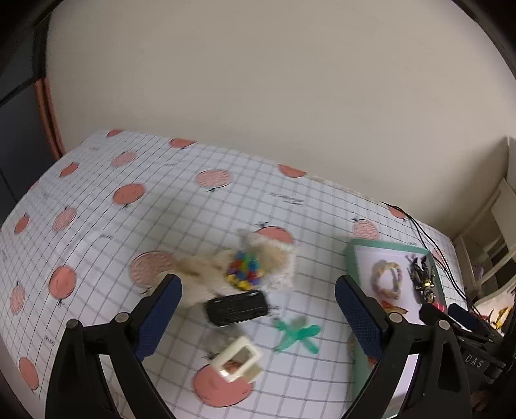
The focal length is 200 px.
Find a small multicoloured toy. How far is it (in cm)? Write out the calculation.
Location: (244, 274)
Edges: (237, 287), (253, 256)
Size in pixels = √((253 − 237)² + (287 − 256)²) = 35 px
Real size ≈ 4.1 cm
Distance from the camera = focal length × real size ÷ size in pixels = 200 × 4.1 ÷ 35 = 23.4 cm
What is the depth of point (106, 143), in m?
0.45
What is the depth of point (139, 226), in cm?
28.9
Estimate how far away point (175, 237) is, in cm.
28.7
